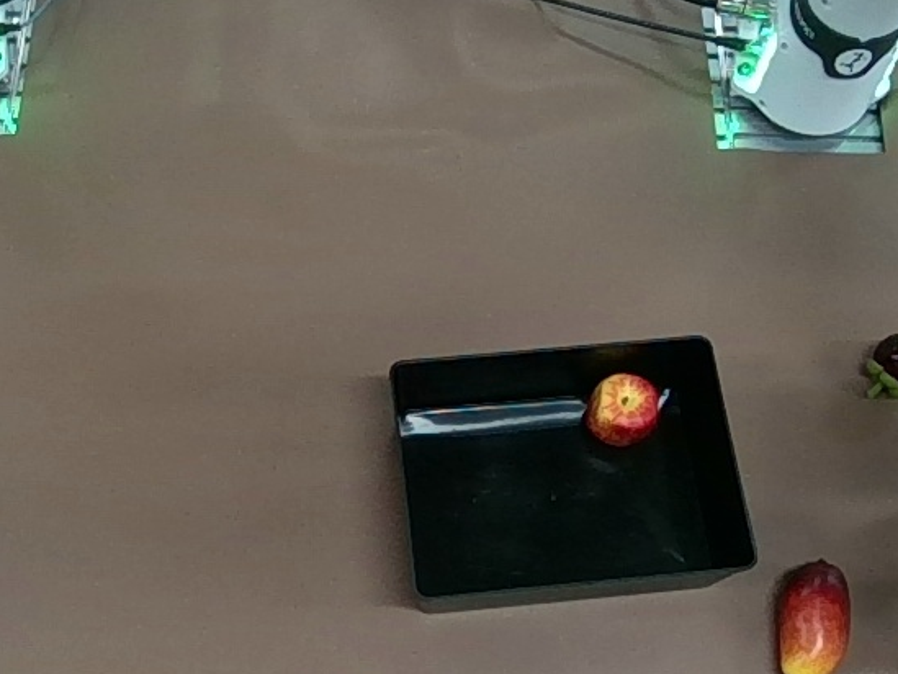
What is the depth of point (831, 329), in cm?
117.1
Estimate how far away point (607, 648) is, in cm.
106.2
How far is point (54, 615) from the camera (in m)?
1.07
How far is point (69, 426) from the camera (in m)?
1.14
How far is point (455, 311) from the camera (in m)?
1.18
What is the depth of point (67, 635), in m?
1.07
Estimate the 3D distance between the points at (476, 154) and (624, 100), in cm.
19.7
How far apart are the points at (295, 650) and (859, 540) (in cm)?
59.0
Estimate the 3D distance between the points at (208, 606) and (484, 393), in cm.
36.7
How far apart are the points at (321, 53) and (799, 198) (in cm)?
58.8
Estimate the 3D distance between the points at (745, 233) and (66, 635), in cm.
86.4
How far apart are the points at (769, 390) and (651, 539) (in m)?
0.22
